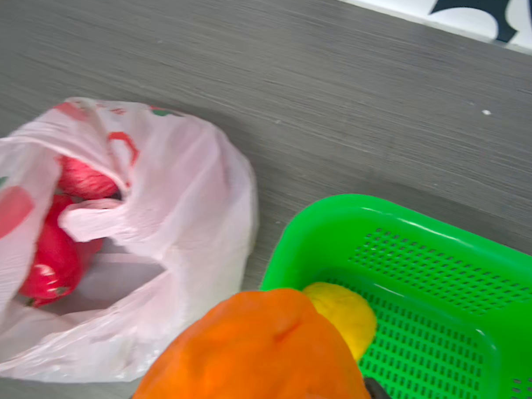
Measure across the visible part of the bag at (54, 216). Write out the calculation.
True size ≈ 20.8 cm
Opposite edges: (51, 109), (59, 381)
Size in pixels = √((59 - 51)² + (381 - 109)²) = 272 px
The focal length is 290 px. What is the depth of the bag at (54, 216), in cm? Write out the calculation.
Depth = focal length · true size / size in pixels = 290 · 20.8 / 272 = 22.2 cm
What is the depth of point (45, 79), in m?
0.399
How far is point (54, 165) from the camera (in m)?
0.250
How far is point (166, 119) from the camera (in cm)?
25.5
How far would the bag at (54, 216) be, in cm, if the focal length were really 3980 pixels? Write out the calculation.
Depth = focal length · true size / size in pixels = 3980 · 20.8 / 272 = 304.4 cm
